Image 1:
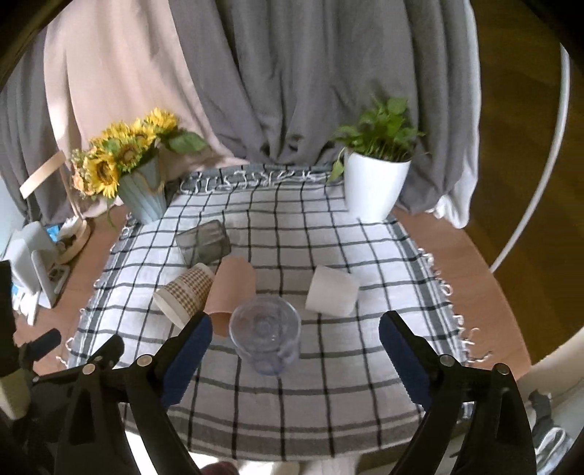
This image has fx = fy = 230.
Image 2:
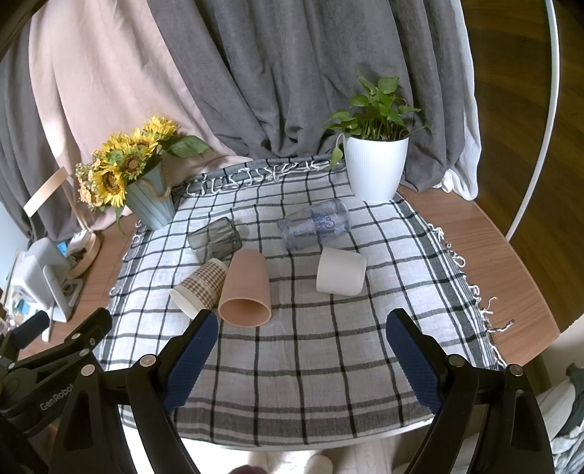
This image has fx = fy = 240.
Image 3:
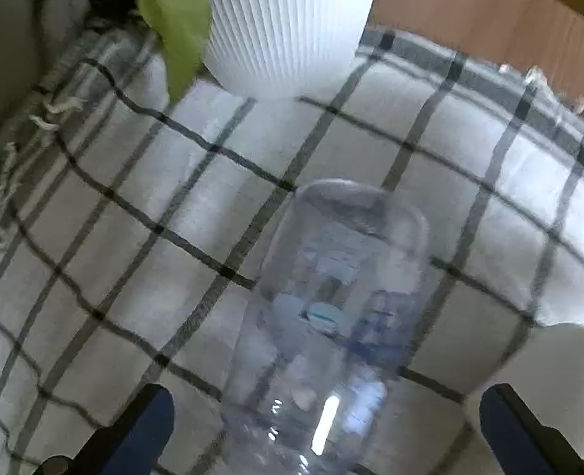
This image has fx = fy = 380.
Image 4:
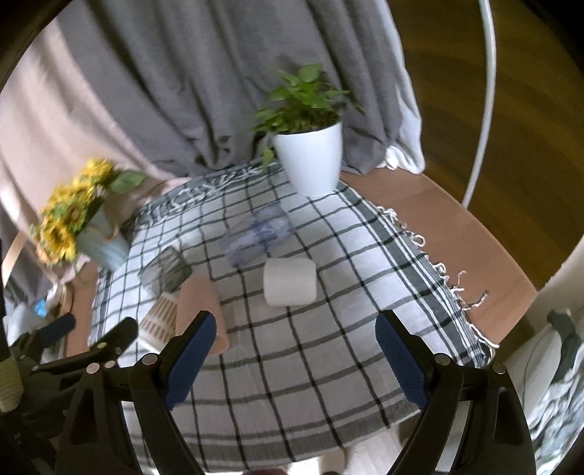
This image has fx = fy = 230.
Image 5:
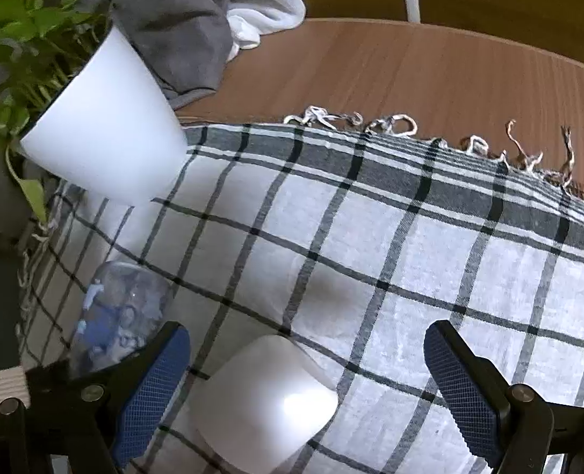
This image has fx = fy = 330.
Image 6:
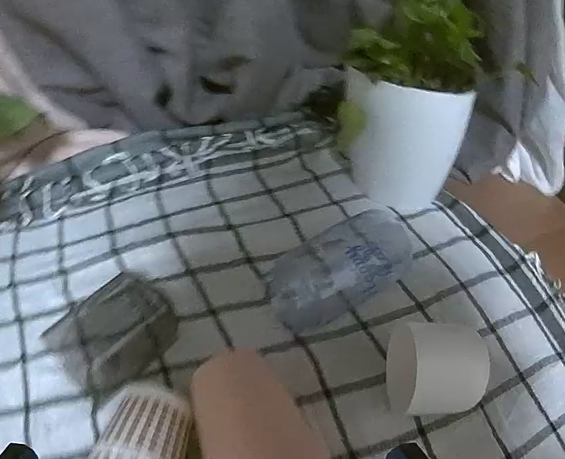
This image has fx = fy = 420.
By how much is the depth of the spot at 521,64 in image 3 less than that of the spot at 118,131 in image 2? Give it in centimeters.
22.5 cm
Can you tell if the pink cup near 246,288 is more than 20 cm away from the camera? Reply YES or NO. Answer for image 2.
YES
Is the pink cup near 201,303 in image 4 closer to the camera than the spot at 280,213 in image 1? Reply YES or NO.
YES
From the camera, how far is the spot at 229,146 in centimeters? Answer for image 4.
approximately 48.9 cm
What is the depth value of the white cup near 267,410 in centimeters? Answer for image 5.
approximately 15.0 cm
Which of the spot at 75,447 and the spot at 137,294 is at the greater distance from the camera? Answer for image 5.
the spot at 137,294
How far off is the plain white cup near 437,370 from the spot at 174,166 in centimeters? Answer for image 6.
approximately 38.7 cm
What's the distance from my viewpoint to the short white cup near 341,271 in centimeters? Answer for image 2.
approximately 31.7 cm
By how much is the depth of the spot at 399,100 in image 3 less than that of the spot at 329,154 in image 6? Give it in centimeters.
32.2 cm
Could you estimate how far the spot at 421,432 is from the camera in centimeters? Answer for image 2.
approximately 18.1 cm
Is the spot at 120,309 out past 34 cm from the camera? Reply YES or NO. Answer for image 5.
NO
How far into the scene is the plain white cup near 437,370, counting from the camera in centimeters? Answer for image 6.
approximately 25.4 cm
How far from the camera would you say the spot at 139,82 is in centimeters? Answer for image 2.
approximately 41.6 cm
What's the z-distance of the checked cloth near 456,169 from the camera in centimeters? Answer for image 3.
approximately 21.4 cm
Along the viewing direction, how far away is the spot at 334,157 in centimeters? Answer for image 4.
approximately 41.0 cm
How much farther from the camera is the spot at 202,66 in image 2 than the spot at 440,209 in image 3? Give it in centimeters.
19.5 cm
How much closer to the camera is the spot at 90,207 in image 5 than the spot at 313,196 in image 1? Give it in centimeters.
19.6 cm
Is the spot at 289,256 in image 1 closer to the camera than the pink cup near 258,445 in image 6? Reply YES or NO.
NO
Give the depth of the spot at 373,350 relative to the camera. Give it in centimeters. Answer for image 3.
approximately 12.7 cm
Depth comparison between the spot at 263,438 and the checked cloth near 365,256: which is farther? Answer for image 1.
the checked cloth near 365,256
